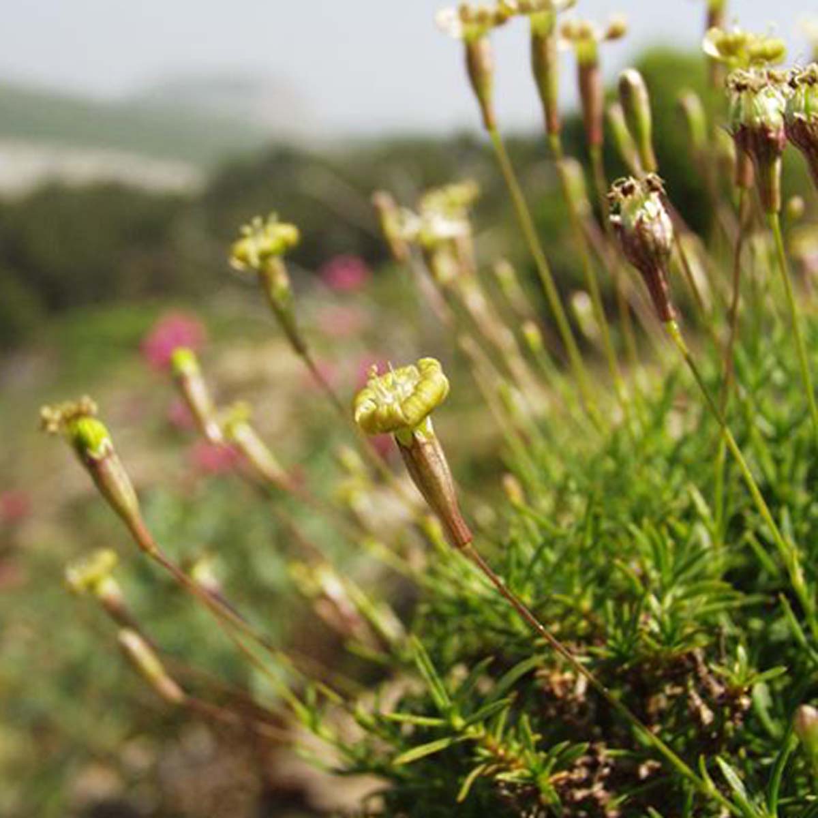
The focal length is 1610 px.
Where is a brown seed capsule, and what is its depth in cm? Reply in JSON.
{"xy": [645, 236], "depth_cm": 17.3}
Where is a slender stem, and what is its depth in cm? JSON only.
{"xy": [729, 352], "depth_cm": 18.2}
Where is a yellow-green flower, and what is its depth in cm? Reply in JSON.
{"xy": [401, 397], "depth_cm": 16.2}
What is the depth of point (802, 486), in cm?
22.0
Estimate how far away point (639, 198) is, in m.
0.173
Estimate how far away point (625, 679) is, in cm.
19.9
